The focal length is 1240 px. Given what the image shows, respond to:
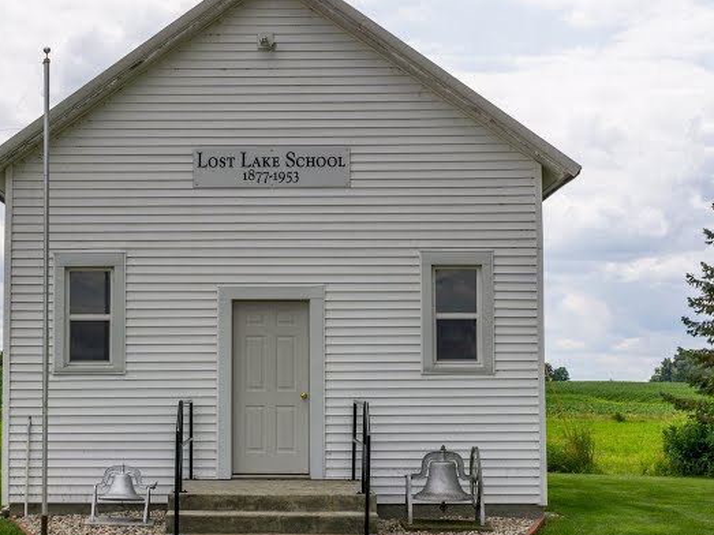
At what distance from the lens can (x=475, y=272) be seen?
50.1 feet

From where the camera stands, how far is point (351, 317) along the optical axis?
1498 cm

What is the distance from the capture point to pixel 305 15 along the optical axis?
603 inches

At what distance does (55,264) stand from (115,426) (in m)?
2.09

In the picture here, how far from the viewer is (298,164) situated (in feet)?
49.5

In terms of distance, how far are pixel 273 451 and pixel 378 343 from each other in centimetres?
183

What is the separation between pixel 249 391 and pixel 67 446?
229cm

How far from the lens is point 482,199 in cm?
1523

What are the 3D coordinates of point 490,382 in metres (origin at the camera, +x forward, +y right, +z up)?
(15.11, 1.60, -1.39)

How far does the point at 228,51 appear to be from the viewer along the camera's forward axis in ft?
49.7

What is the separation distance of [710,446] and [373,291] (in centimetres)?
1507

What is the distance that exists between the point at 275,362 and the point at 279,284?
95 cm

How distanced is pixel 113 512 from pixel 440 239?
16.8 feet

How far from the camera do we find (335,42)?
1533 cm

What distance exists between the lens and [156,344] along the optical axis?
48.3ft

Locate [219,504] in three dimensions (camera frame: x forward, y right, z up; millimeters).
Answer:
(13439, -1511, -2604)

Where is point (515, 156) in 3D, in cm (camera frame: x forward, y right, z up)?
(1531, 190, 134)

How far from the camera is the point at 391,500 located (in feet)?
48.8
